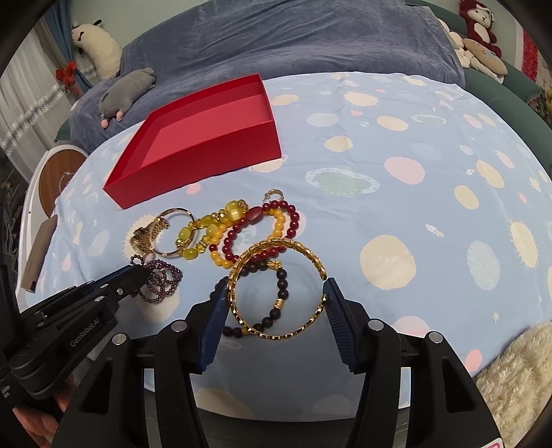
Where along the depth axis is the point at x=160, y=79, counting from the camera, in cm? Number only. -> 98.8
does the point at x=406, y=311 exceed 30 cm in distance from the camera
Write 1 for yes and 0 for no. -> 0
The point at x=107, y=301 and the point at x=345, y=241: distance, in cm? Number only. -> 17.6
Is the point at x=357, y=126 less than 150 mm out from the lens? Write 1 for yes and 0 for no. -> 0
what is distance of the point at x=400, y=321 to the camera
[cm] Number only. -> 12.3
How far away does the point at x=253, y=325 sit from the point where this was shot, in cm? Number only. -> 14.2
